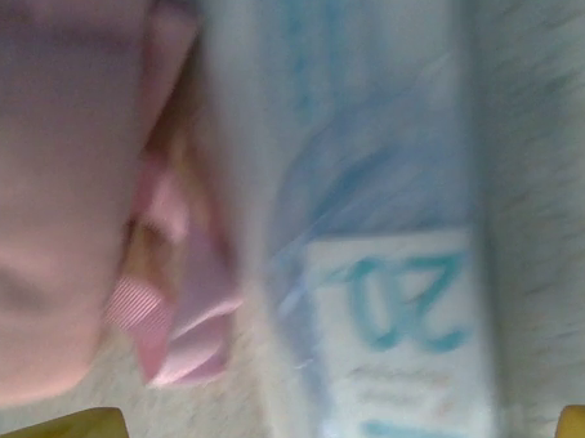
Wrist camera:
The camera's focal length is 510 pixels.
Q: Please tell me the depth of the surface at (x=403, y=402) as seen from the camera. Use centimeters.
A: Approximately 14.1 centimetres
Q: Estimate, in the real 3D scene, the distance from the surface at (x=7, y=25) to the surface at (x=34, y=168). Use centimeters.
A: Approximately 3.2 centimetres
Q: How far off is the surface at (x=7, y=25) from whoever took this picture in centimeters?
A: Approximately 12.1 centimetres
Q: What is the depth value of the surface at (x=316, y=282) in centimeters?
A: Approximately 15.2 centimetres
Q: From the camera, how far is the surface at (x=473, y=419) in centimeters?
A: Approximately 12.9 centimetres
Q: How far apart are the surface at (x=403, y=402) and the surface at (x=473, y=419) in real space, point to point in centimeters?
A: Approximately 2.0 centimetres
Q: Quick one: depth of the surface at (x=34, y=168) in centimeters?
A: Approximately 12.3 centimetres
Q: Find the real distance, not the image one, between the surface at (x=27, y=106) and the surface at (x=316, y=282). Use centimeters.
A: Approximately 8.7 centimetres
